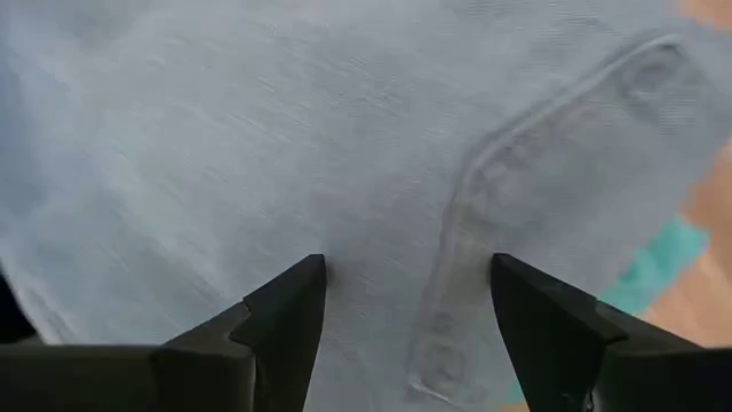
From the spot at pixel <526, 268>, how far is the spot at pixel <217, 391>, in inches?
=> Approximately 3.0 in.
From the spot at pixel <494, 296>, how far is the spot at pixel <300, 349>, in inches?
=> Approximately 2.2 in.
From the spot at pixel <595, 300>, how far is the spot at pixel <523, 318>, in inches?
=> Approximately 0.7 in.
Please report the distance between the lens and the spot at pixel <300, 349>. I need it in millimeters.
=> Approximately 79 mm.
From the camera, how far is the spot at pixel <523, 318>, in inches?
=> Approximately 3.4 in.
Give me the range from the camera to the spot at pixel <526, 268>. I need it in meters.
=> Approximately 0.092 m.
